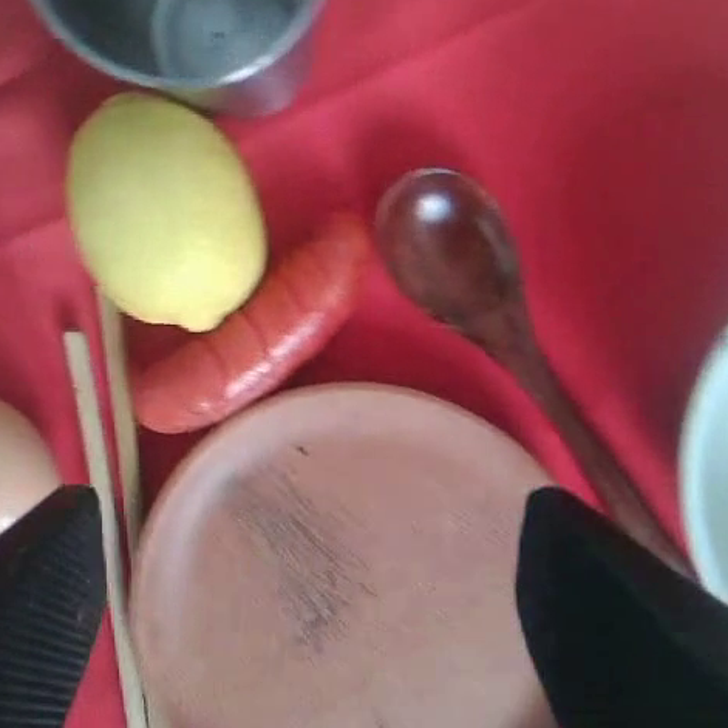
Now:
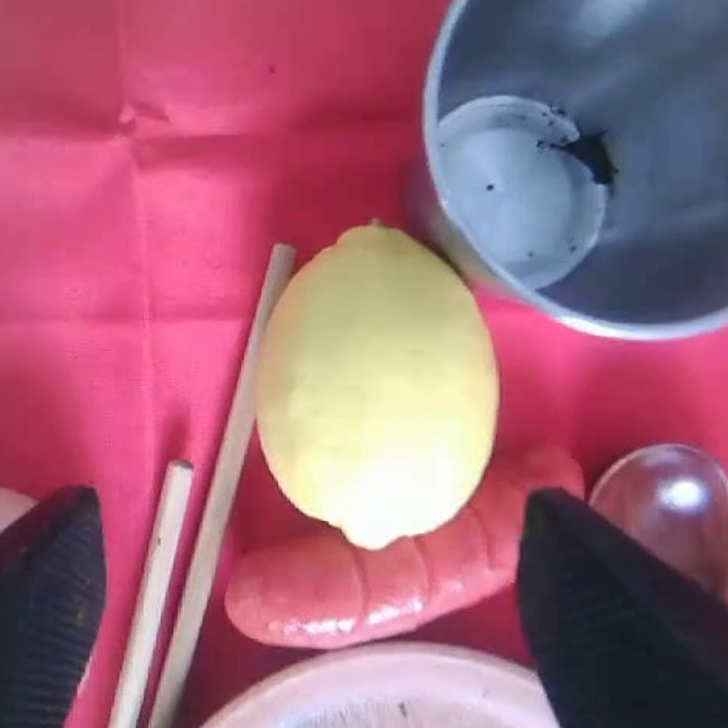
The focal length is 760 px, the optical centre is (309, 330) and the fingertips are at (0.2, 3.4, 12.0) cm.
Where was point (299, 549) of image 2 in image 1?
[172, 357]
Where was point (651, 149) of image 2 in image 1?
out of view
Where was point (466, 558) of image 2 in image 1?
[282, 315]
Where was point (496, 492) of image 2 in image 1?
[296, 260]
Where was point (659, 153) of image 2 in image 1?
out of view
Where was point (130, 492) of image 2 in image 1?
[44, 362]
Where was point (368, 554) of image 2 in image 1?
[216, 340]
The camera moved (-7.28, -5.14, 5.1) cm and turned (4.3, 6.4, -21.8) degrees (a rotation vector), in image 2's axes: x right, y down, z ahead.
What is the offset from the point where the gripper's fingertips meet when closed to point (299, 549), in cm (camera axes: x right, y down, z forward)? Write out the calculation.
Match in image 1: (172, 357)
Lens distortion: small
With the camera's turn undone = (172, 357) rotated by (-4.3, -6.4, 21.8) degrees = (72, 344)
Parallax in x = 72 - 299 = -227 px
Pixels from centre = 72 - 309 = -237 px
Depth = (focal length * move right - pixels from centre * move ahead) / parallax = (760 * (-7.28) - (-237) * 5.1) / (-227) = (-5532.8 - (-1208.7)) / (-227) = -4324.1 / (-227) = 19.0 cm
Right of the camera = (x - centre x) * depth / focal length = (299 - 309) * 19.0 / 760 = -0.2 cm
Down from the camera = (y - centre y) * depth / focal length = (549 - 330) * 19.0 / 760 = 5.5 cm
Offset = (right, down, depth) - fingertips = (-0.2, 5.5, 19.0) - (0.2, 3.4, 12.0) = (-0.4, 2.1, 7.0) cm
Between the fingers? no
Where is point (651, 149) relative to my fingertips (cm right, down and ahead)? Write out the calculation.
Match in image 1: out of view, so can't triangulate
Depth ≈ 18.7 cm
Right of the camera = (x - centre x) * depth / focal length = (651 - 309) * 18.7 / 760 = 8.4 cm
Down from the camera = (y - centre y) * depth / focal length = (149 - 330) * 18.7 / 760 = -4.5 cm
Offset = (right, down, depth) - fingertips = (8.4, -4.5, 18.7) - (0.2, 3.4, 12.0) = (8.2, -7.9, 6.7) cm
Between the fingers? no
